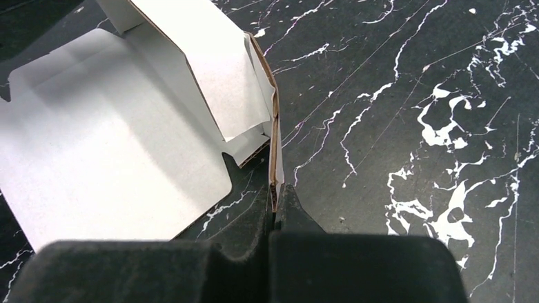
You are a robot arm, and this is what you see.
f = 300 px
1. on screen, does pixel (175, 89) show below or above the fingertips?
Above
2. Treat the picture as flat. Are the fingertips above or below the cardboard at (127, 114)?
Below
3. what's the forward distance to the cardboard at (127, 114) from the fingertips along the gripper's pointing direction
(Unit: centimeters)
Roughly 6.0 cm
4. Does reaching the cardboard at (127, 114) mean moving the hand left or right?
Left
